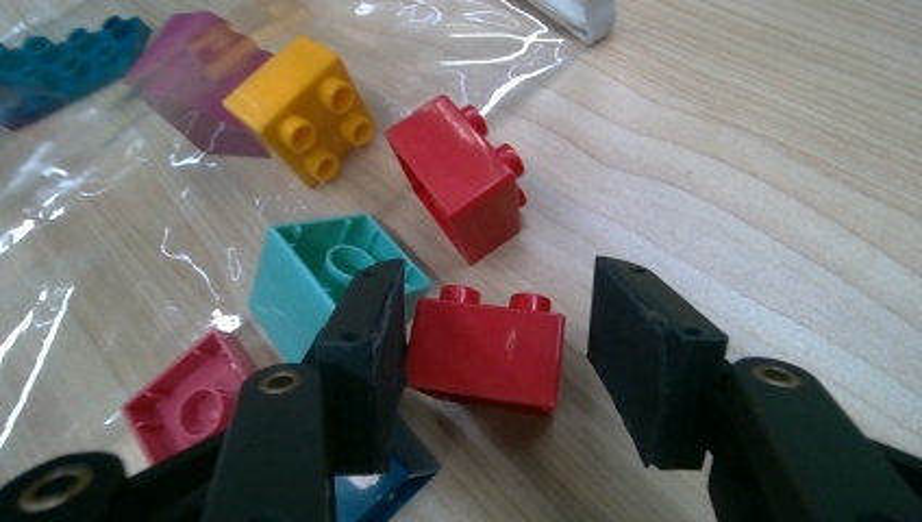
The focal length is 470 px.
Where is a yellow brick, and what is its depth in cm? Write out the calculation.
Location: (296, 103)
Endpoints: (271, 146), (344, 69)
Apparent span = sqrt((344 - 271)^2 + (146 - 69)^2) = 106 px
Actual span ≈ 3.0 cm
Depth = focal length * actual span / apparent span = 470 * 3.0 / 106 = 13.3 cm
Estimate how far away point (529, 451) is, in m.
0.116
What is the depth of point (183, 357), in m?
0.125
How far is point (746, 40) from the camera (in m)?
0.148
